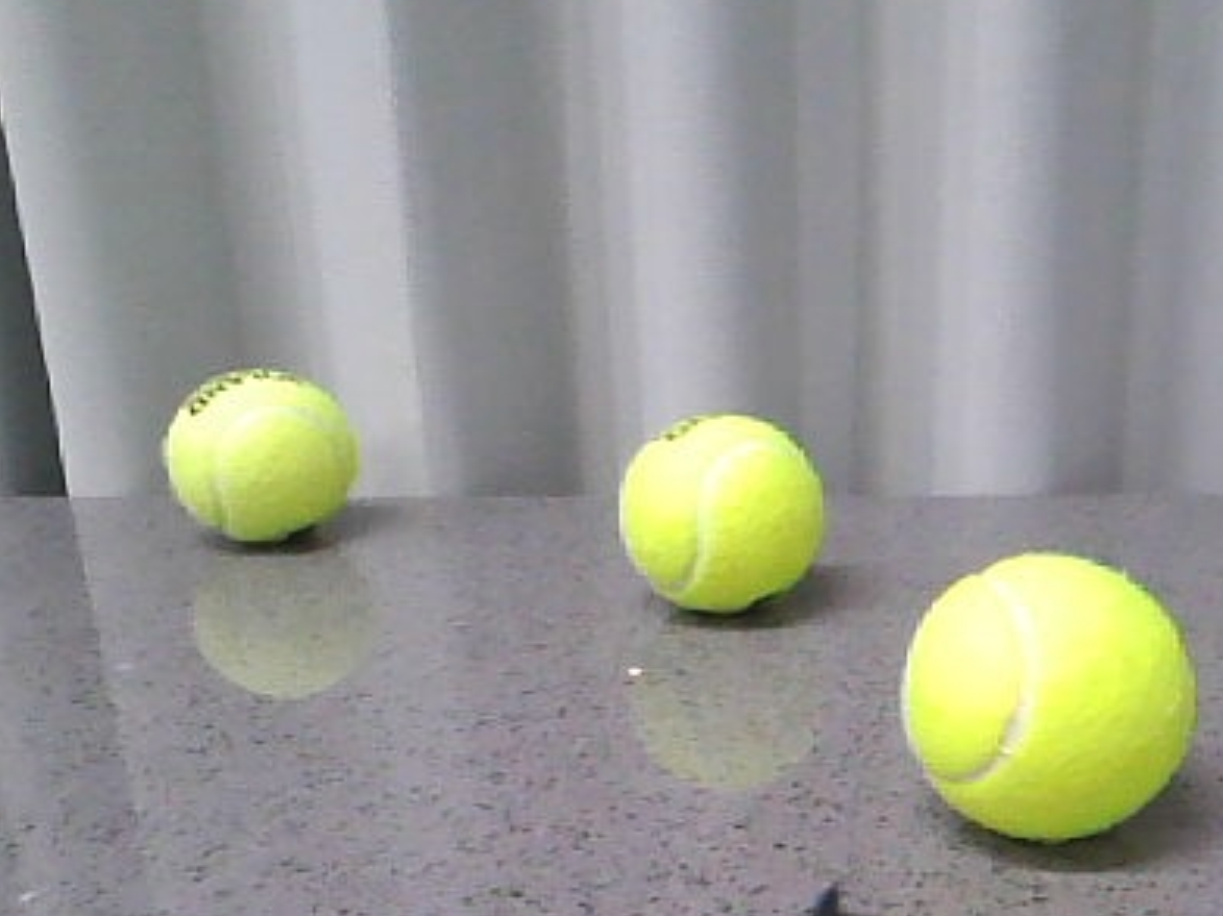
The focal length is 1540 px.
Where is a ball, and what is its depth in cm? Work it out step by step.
Location: (1052, 670)
Endpoints: (902, 697), (1193, 697)
Apparent span = 1193 - 902 = 291 px
Real span ≈ 6.5 cm
Distance from the camera = focal length · real span / apparent span = 1540 · 6.5 / 291 = 34.4 cm
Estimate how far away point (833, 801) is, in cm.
38.4
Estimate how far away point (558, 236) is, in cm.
66.1
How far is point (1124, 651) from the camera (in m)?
0.339
